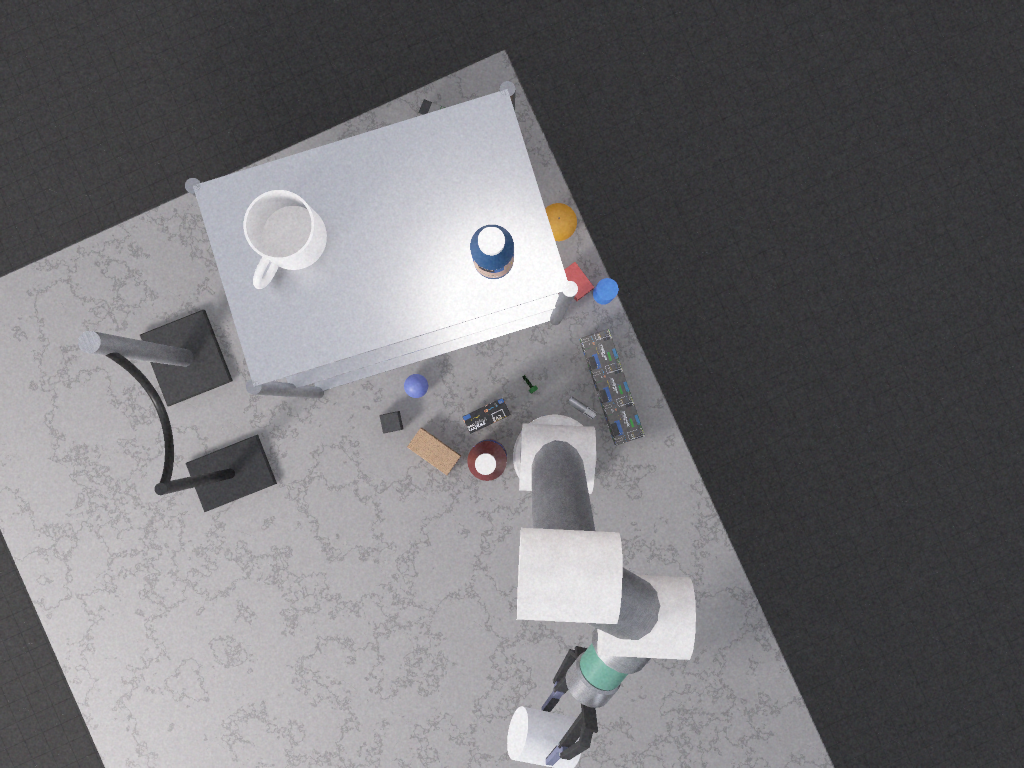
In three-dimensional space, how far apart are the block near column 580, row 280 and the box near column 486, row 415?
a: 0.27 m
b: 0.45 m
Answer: a: 0.27 m
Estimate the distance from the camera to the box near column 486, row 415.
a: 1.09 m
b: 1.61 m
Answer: b: 1.61 m
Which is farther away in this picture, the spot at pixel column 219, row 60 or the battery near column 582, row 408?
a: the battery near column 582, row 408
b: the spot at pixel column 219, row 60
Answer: b: the spot at pixel column 219, row 60
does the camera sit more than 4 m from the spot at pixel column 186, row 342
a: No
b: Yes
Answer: a: No
